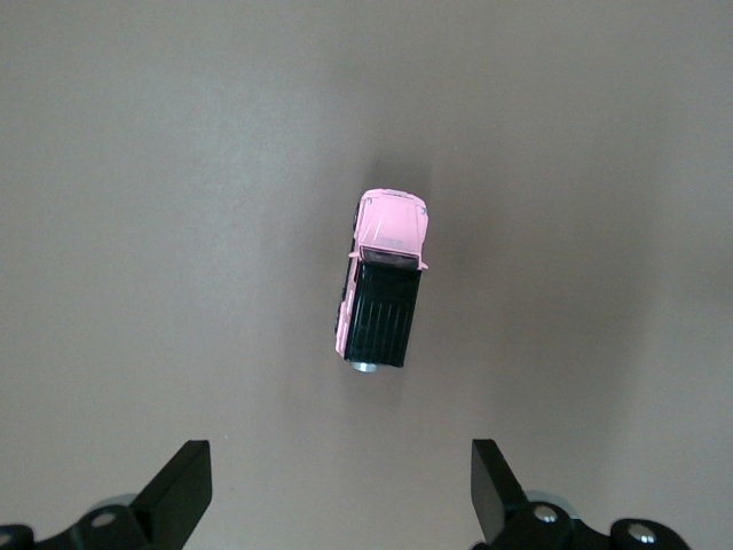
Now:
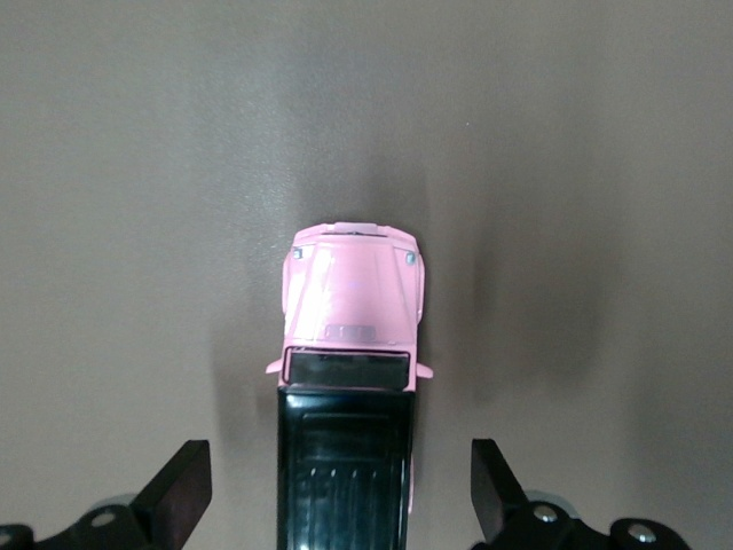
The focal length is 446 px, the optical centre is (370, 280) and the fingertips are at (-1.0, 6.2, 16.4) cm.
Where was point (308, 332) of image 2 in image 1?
[371, 240]
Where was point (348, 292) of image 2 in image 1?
[392, 224]
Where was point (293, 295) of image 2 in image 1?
[364, 221]
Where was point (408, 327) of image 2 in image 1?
[418, 244]
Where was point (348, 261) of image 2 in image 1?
[393, 209]
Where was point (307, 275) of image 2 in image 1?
[373, 213]
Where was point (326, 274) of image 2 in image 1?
[382, 213]
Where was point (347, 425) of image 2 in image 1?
[389, 281]
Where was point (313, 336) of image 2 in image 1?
[373, 242]
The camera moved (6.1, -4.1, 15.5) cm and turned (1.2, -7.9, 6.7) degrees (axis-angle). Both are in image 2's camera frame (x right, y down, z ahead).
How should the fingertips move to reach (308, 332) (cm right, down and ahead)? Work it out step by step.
Same point in image 1: (371, 240)
Lens distortion: small
Without the rotation = (371, 240) rotated by (-1.2, 7.9, -6.7) degrees = (429, 246)
Disparity in x = 429 - 308 = 121 px
Pixels from centre = 429 - 370 = 59 px
Depth = (focal length * move right - pixels from centre * move ahead) / disparity = (446 * 6.1 - 59 * 15.5) / 121 = (2720.6 - 914.5) / 121 = 1806.1 / 121 = 14.9 cm
Right of the camera = (x - centre x) * depth / focal length = (308 - 370) * 14.9 / 446 = -2.1 cm
Down from the camera = (y - centre y) * depth / focal length = (332 - 280) * 14.9 / 446 = 1.7 cm
From the fingertips = (right, down, depth) - fingertips = (-2.1, 1.7, 14.9) - (-1.0, 6.2, 16.4) = (-1.1, -4.5, -1.5) cm
Between the fingers? no
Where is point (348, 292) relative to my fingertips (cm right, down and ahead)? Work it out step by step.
Same point in image 1: (392, 224)
Lens distortion: small
Without the rotation = (392, 224) rotated by (-1.2, 7.9, -6.7) degrees = (448, 227)
Disparity in x = 448 - 348 = 100 px
Pixels from centre = 448 - 370 = 78 px
Depth = (focal length * move right - pixels from centre * move ahead) / disparity = (446 * 6.1 - 78 * 15.5) / 100 = (2720.6 - 1209) / 100 = 1511.6 / 100 = 15.1 cm
Right of the camera = (x - centre x) * depth / focal length = (348 - 370) * 15.1 / 446 = -0.7 cm
Down from the camera = (y - centre y) * depth / focal length = (292 - 280) * 15.1 / 446 = 0.4 cm
From the fingertips = (right, down, depth) - fingertips = (-0.7, 0.4, 15.1) - (-1.0, 6.2, 16.4) = (0.3, -5.8, -1.3) cm
Between the fingers? no
